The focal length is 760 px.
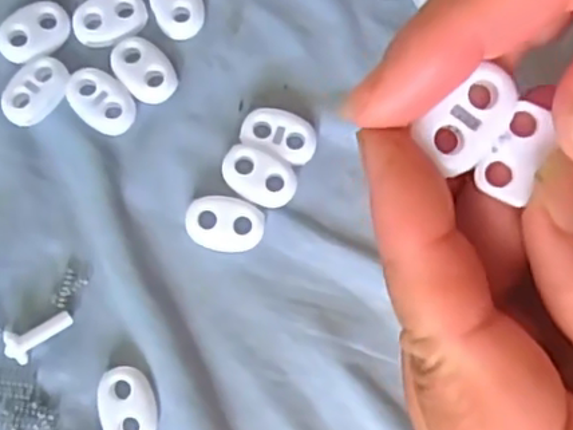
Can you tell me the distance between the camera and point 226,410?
0.21 metres

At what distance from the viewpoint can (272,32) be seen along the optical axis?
0.767ft

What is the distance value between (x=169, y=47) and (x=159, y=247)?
6.1 centimetres

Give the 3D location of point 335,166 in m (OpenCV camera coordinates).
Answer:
(0.014, -0.014, 0.227)

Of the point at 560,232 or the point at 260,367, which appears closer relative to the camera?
the point at 560,232

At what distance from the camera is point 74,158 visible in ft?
0.72

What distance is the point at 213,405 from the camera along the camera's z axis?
0.21 m

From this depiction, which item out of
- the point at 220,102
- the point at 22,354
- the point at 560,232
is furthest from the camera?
the point at 220,102

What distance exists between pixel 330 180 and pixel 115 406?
3.50 inches

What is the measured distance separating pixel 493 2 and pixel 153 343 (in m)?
0.13

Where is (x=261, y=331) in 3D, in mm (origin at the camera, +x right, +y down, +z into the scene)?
(-7, 33, 215)

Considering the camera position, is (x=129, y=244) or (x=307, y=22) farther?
(x=307, y=22)

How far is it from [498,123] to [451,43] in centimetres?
2.0

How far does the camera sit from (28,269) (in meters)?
0.21

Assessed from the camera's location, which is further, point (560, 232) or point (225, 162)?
point (225, 162)

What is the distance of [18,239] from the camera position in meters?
0.21

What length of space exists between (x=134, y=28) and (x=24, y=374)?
4.16 inches

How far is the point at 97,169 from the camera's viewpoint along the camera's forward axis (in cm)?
21.9

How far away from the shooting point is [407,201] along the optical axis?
13.3cm

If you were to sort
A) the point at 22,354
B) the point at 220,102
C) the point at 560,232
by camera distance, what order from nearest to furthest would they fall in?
the point at 560,232, the point at 22,354, the point at 220,102

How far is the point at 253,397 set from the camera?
0.690 ft

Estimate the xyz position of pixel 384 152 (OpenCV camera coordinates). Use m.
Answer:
(0.017, -0.011, 0.135)

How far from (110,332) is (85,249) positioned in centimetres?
2.5
